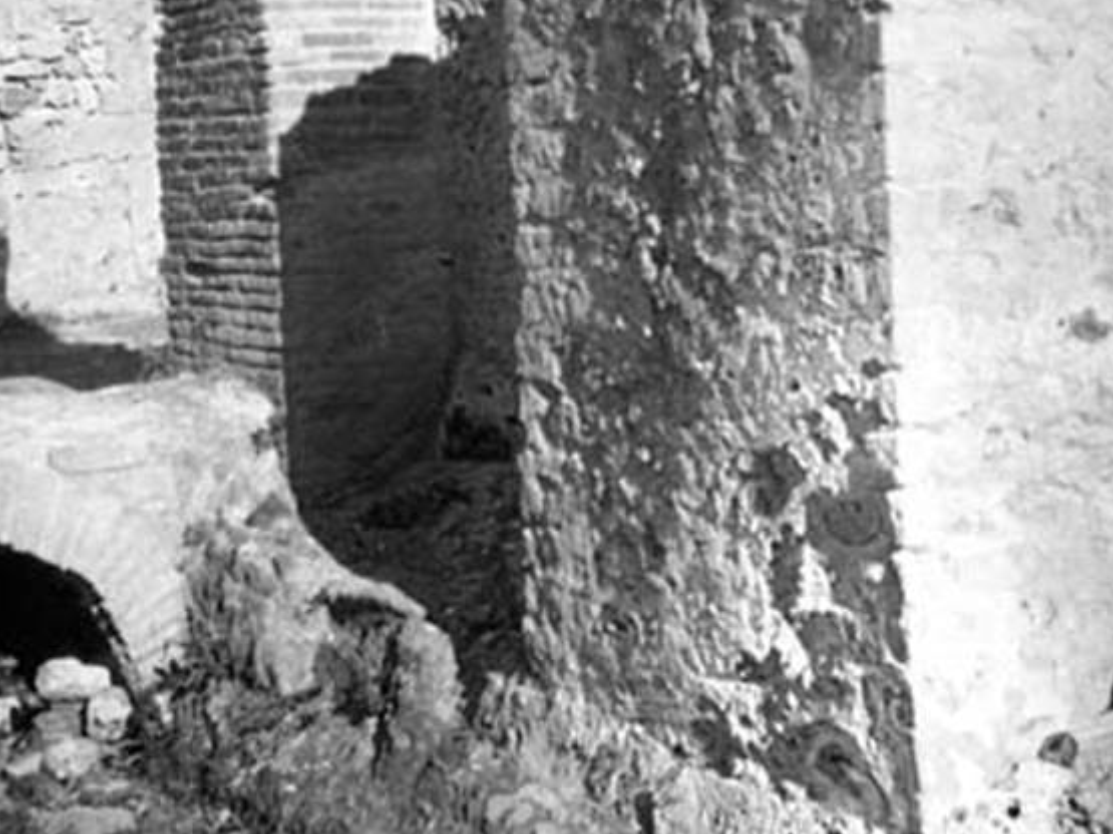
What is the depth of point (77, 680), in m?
7.809
